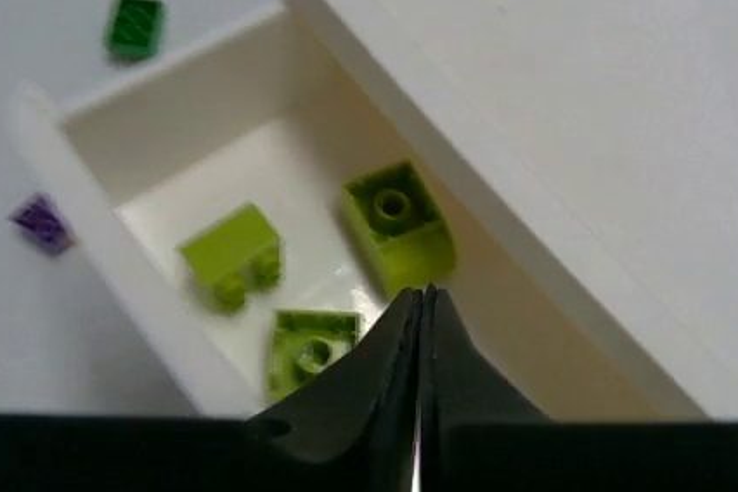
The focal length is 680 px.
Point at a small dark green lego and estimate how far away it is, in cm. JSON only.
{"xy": [134, 30], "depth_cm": 47.7}
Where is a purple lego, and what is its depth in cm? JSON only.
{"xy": [38, 219], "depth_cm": 40.2}
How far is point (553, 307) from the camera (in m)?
0.271
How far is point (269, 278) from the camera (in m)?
0.259
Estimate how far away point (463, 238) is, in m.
0.281
